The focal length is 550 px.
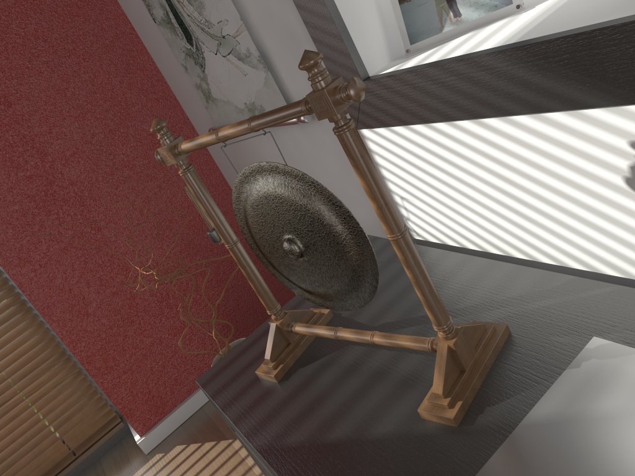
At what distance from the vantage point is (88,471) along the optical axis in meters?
2.24

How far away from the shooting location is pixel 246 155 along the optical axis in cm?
185

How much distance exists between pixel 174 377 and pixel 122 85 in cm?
113

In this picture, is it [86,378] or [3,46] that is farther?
[86,378]

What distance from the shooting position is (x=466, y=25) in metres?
0.92

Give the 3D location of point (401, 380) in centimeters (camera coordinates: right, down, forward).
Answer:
(13, 22, 85)

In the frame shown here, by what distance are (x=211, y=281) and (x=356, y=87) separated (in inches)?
67.9

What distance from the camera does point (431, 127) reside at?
1.00m

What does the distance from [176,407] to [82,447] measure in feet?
1.36

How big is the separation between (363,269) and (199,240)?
1479 millimetres

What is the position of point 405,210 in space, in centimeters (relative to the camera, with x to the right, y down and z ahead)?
(20, -6, 126)

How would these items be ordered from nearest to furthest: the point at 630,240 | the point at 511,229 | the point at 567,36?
the point at 567,36
the point at 630,240
the point at 511,229

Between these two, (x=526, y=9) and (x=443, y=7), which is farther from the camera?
(x=443, y=7)

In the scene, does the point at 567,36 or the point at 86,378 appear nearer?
the point at 567,36

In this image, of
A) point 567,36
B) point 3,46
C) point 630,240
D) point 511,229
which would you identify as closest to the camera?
point 567,36

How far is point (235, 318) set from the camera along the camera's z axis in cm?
229

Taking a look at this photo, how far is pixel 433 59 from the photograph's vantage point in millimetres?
908

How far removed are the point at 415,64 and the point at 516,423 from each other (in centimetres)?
59

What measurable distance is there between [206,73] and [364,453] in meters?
1.24

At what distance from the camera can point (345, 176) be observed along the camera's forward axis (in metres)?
1.38

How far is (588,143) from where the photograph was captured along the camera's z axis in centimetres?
76

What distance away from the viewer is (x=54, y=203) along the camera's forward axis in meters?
1.90

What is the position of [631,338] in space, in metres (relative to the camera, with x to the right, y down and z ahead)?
(0.40, 0.13, 0.71)
